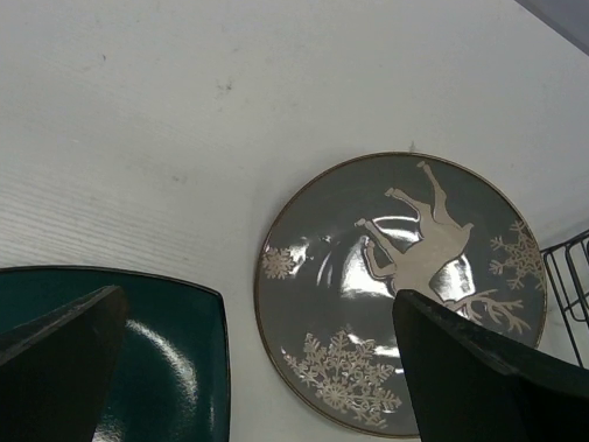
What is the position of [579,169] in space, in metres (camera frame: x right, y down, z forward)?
(0.350, -0.063, 0.575)

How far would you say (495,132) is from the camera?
51.4cm

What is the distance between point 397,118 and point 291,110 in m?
0.116

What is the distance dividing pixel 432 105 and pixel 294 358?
11.58 inches

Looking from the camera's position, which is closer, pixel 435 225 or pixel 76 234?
pixel 76 234

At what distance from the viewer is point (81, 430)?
0.110 meters

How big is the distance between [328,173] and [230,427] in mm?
202

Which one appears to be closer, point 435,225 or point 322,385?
point 322,385

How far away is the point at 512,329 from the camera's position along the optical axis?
35.6cm

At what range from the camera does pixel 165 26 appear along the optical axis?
356mm

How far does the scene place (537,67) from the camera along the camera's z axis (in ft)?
1.886

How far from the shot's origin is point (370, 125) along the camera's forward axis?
0.433m

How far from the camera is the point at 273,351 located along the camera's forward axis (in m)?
0.339

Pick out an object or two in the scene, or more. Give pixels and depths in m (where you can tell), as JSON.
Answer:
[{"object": "grey-brown deer plate", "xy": [404, 282]}, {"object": "square dark teal plate", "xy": [141, 401], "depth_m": 0.277}]

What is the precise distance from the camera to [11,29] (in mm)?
303

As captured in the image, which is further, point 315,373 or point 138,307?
point 315,373

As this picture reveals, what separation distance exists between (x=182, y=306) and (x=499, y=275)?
245mm

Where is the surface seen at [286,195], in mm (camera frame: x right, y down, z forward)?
(-7, -21, 376)
